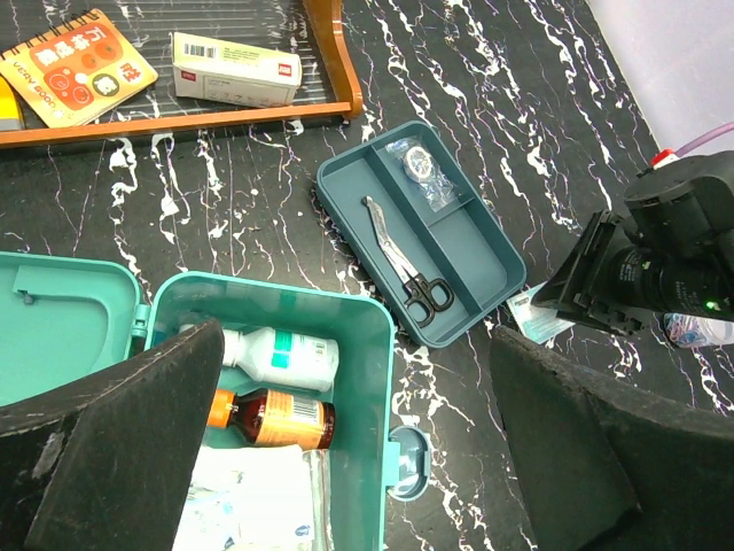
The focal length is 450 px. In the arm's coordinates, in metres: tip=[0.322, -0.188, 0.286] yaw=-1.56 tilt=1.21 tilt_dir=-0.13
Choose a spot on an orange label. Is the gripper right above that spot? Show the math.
Orange label: at (294, 419)
Where the gripper would land: (255, 387)
Offset right in the image ≈ 0.028 m
Offset up in the image ≈ -0.025 m
Image right, in the arm's axes = (cos(yaw), sin(yaw)) = (cos(-1.56), sin(-1.56)) = (0.011, -1.000)
Image up, in the arm's axes = (-sin(yaw), cos(yaw)) = (1.000, 0.011)
Move = offset right × image right + offset up × image up = 0.028 × (0.011, -1.000) + (-0.025) × (1.000, 0.011) = (-0.025, -0.028) m
New position = tip + move = (0.322, -0.188) + (-0.025, -0.028) = (0.297, -0.216) m
Length of the move = √((-0.025)² + (-0.028)²) = 0.038 m
Lined up (within 0.02 m)? 0.038 ≥ 0.02, so no
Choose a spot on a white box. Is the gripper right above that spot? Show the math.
White box: at (235, 74)
Where the gripper would land: (255, 387)
Offset right in the image ≈ -0.043 m
Offset up in the image ≈ 0.269 m
Image right, in the arm's axes = (cos(yaw), sin(yaw)) = (cos(-1.56), sin(-1.56)) = (0.011, -1.000)
Image up, in the arm's axes = (-sin(yaw), cos(yaw)) = (1.000, 0.011)
Move = offset right × image right + offset up × image up = -0.043 × (0.011, -1.000) + 0.269 × (1.000, 0.011) = (0.269, 0.046) m
New position = tip + move = (0.322, -0.188) + (0.269, 0.046) = (0.591, -0.142) m
Length of the move = √(0.269² + 0.046²) = 0.273 m
Lined up (within 0.02 m)? 0.273 ≥ 0.02, so no
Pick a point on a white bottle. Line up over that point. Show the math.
White bottle: at (279, 356)
Where the gripper would land: (255, 387)
Offset right in the image ≈ 0.013 m
Offset up in the image ≈ 0.023 m
Image right, in the arm's axes = (cos(yaw), sin(yaw)) = (cos(-1.56), sin(-1.56)) = (0.011, -1.000)
Image up, in the arm's axes = (-sin(yaw), cos(yaw)) = (1.000, 0.011)
Move = offset right × image right + offset up × image up = 0.013 × (0.011, -1.000) + 0.023 × (1.000, 0.011) = (0.023, -0.013) m
New position = tip + move = (0.322, -0.188) + (0.023, -0.013) = (0.345, -0.201) m
Length of the move = √(0.023² + (-0.013)²) = 0.026 m
Already lined up (within 0.02 m)? 0.026 ≥ 0.02, so no
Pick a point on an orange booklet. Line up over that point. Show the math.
Orange booklet: at (75, 71)
Where the gripper would land: (255, 387)
Offset right in the image ≈ -0.178 m
Offset up in the image ≈ 0.268 m
Image right, in the arm's axes = (cos(yaw), sin(yaw)) = (cos(-1.56), sin(-1.56)) = (0.011, -1.000)
Image up, in the arm's axes = (-sin(yaw), cos(yaw)) = (1.000, 0.011)
Move = offset right × image right + offset up × image up = -0.178 × (0.011, -1.000) + 0.268 × (1.000, 0.011) = (0.266, 0.181) m
New position = tip + move = (0.322, -0.188) + (0.266, 0.181) = (0.588, -0.007) m
Length of the move = √(0.266² + 0.181²) = 0.322 m
Already lined up (within 0.02 m)? 0.322 ≥ 0.02, so no
